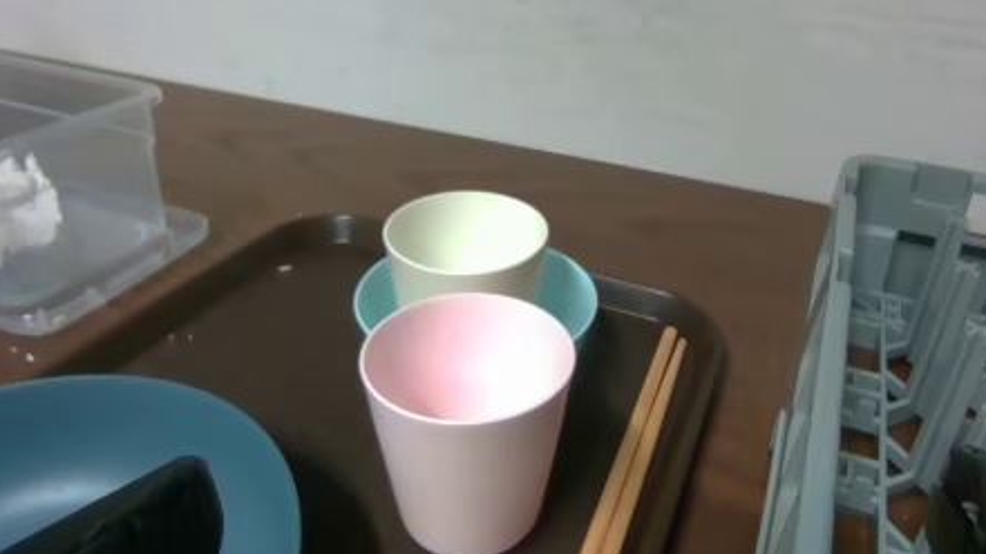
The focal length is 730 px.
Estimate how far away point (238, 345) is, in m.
0.390
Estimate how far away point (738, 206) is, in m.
0.585
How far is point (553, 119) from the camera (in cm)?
65.2
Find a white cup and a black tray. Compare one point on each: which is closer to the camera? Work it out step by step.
White cup: pixel (468, 235), depth ≈ 35.9 cm
Black tray: pixel (249, 333), depth ≈ 40.1 cm
Comparison: 35.9 < 40.1
Closer: white cup
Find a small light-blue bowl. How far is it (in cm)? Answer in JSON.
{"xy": [566, 287], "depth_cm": 37.9}
